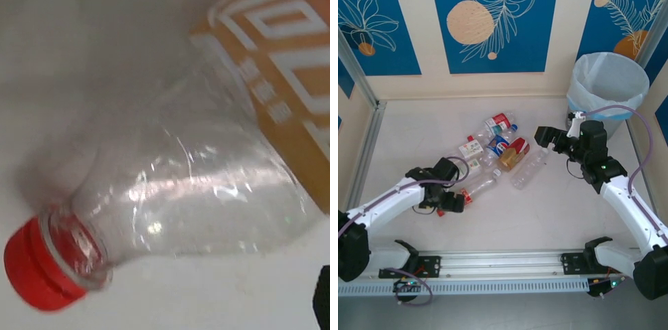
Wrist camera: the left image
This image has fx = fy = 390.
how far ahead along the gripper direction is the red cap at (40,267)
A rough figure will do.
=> 2 cm
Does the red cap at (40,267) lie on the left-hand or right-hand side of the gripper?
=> Left
